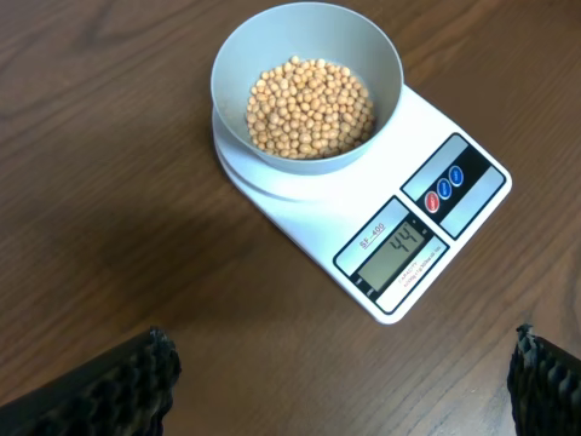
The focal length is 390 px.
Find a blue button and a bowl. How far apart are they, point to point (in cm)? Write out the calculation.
Blue button: pixel (455, 171), depth ≈ 30.0 cm
Bowl: pixel (315, 30), depth ≈ 28.0 cm
Offset in the image plane ≈ 14.4 cm
Depth offset = 30.0 - 28.0 = 2.0 cm
Distance = √(offset in the image plane² + depth offset²) = √(14.4² + 2.0²) = 14.5 cm
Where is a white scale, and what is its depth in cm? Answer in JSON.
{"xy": [383, 218], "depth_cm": 28.3}
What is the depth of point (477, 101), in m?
0.342
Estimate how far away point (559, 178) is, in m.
0.321
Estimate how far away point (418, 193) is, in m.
0.292
